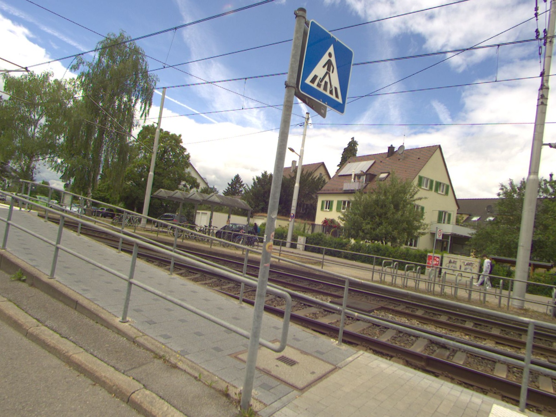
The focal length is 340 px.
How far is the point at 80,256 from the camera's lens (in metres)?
6.56

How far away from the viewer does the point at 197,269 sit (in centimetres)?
1000

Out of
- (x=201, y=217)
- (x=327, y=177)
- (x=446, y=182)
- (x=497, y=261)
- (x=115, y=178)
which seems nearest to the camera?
(x=497, y=261)

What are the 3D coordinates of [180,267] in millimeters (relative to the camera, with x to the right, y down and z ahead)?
(-2978, 1719, 10459)

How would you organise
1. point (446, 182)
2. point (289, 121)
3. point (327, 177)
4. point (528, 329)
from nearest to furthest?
point (289, 121)
point (528, 329)
point (446, 182)
point (327, 177)

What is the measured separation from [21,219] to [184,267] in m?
4.42

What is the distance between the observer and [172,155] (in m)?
51.0

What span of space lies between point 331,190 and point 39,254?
1455 inches

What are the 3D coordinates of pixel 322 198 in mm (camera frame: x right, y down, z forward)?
(5499, -1154, 42394)

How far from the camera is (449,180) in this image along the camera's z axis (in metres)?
35.8

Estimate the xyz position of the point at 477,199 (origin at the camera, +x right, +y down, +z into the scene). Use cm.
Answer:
(2996, -129, 5110)

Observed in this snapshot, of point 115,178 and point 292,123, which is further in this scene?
point 115,178

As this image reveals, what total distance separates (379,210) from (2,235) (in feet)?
81.5

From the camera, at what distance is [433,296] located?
34.1 ft

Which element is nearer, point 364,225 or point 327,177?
point 364,225

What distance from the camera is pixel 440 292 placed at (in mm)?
12115

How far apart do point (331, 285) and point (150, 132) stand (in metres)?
43.0

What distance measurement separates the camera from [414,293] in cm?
1068

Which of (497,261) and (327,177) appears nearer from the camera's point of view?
(497,261)

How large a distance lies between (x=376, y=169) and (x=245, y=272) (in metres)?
30.9

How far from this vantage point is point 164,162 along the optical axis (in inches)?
1887

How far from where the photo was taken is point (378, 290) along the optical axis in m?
10.7

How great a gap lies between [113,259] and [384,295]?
7.35m
